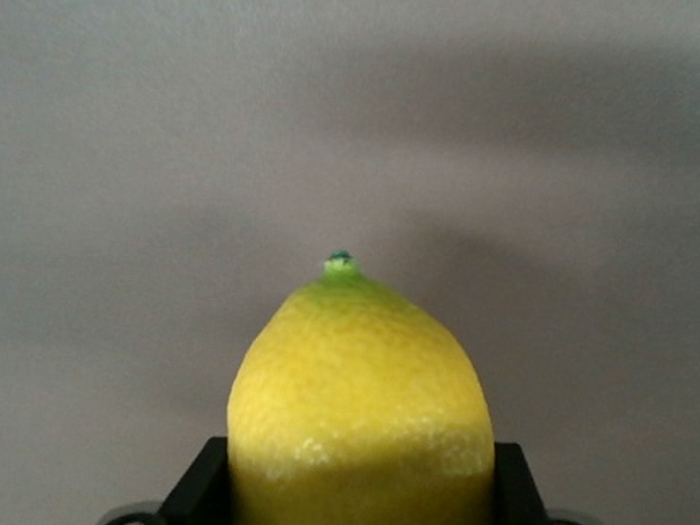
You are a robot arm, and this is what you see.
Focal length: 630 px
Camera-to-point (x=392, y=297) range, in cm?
Around 16 centimeters.
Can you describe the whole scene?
A yellow lemon, turning green near its stem end, sits at the bottom of the view between two black gripper parts. Behind it is a plain grey surface with soft, darker shadows across it. Nothing else is in view.
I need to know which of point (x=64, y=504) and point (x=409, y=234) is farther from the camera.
Point (x=64, y=504).
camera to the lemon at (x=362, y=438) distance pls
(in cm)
Around 13 centimeters.
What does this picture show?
It shows a yellow lemon with a green tip between the black jaws of a gripper, against a plain grey background.
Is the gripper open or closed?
The gripper's jaws are apart, with something filling the space between them.
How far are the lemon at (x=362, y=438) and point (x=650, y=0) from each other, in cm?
Around 16 centimeters.
